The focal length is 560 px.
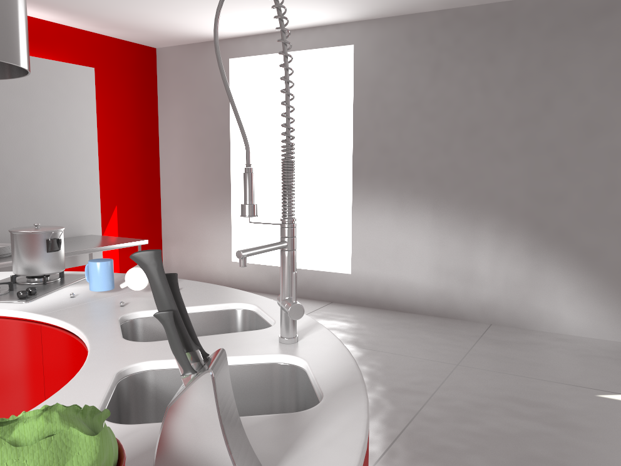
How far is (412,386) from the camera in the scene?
3350 millimetres

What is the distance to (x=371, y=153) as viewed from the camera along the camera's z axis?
5032mm

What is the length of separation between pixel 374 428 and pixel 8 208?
11.2 ft

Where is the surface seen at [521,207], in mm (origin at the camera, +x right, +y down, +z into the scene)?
(1690, -203, 4456)

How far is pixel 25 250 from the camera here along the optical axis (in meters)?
2.00

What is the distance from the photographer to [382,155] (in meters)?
4.98

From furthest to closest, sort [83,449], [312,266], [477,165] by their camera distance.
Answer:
[312,266]
[477,165]
[83,449]

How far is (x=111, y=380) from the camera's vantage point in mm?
1143

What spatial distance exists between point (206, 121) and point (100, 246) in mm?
2079

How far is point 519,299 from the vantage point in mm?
4534

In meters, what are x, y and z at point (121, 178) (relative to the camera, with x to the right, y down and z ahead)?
(-1.98, -0.57, 5.83)

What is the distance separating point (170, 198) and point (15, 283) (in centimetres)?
429

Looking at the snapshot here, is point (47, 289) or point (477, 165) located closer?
point (47, 289)

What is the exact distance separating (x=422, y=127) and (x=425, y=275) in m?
1.29

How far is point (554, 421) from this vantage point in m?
2.89

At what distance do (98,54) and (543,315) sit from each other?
4.76 meters

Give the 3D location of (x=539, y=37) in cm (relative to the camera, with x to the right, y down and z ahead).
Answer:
(175, -149, 426)

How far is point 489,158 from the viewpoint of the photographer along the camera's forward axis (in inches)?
178

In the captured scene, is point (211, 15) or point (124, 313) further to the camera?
point (211, 15)

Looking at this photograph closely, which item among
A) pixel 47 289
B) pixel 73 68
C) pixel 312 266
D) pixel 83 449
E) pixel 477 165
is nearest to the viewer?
pixel 83 449

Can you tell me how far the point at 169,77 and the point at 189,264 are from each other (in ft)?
6.78

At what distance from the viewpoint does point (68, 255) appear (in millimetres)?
4090

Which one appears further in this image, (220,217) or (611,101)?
(220,217)
